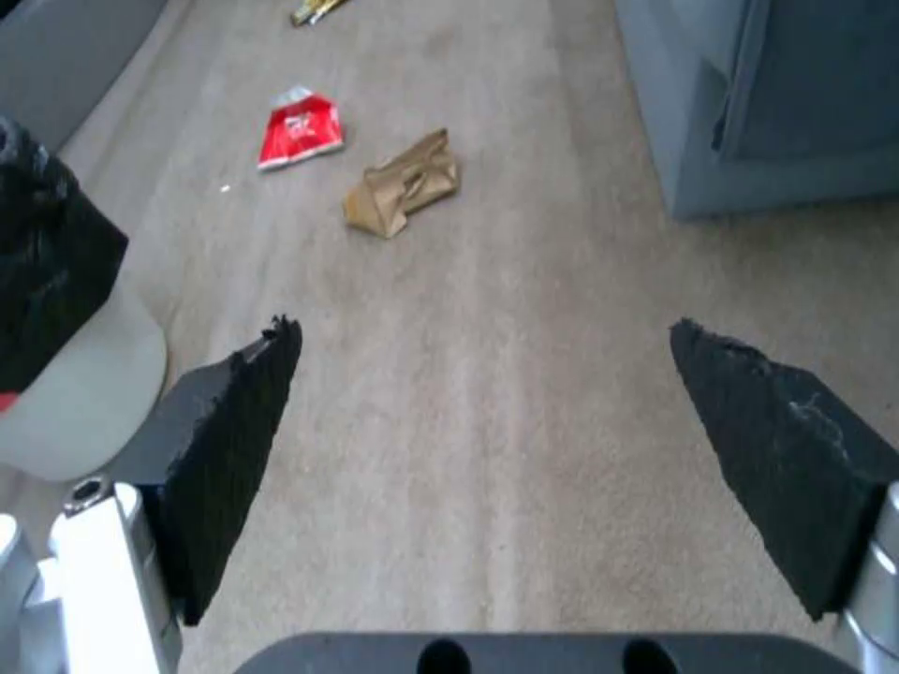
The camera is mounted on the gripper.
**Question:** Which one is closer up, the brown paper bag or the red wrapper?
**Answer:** the brown paper bag

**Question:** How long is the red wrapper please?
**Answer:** 0.147 meters

